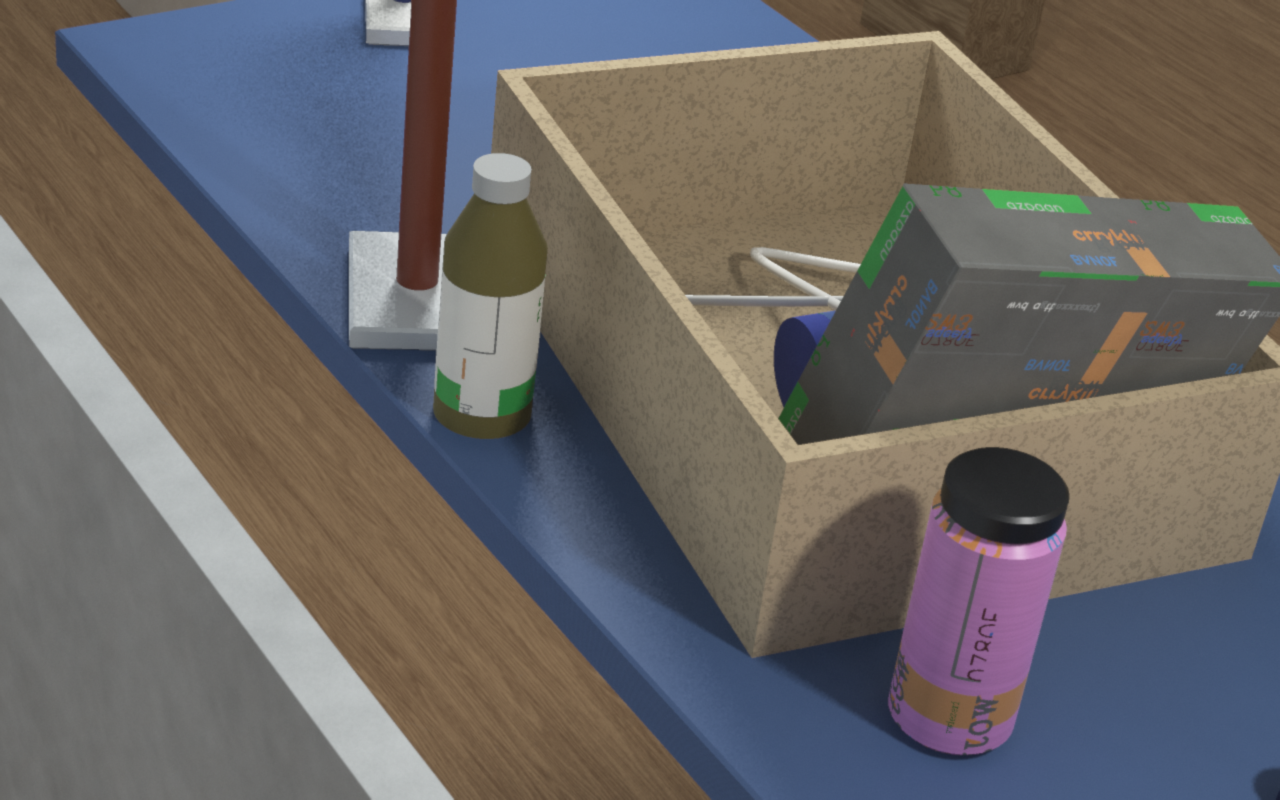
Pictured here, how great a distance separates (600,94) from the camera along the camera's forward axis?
1376mm

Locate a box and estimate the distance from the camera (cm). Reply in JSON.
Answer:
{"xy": [1032, 308], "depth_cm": 107.4}

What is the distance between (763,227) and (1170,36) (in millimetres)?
2754

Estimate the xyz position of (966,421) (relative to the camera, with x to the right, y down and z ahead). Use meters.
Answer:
(0.157, 0.010, 1.101)

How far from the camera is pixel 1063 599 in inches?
46.85

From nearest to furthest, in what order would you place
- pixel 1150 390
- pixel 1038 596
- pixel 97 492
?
pixel 97 492
pixel 1038 596
pixel 1150 390

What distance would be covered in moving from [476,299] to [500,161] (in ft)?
0.24

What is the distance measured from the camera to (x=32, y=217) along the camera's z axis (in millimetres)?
3136

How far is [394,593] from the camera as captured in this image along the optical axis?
2.57 metres

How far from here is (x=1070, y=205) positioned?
111.5cm

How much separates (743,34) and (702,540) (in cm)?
64.5

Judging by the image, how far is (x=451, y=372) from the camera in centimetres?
123.4

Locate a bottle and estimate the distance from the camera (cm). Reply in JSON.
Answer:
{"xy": [490, 305], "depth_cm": 120.2}

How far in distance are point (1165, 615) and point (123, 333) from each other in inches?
78.23

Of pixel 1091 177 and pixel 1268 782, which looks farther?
pixel 1091 177

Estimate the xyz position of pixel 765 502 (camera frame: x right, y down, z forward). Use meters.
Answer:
(0.060, 0.049, 1.085)

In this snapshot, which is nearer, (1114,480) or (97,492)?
(97,492)

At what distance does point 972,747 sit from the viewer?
1.07 metres

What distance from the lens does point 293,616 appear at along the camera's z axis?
0.69 m
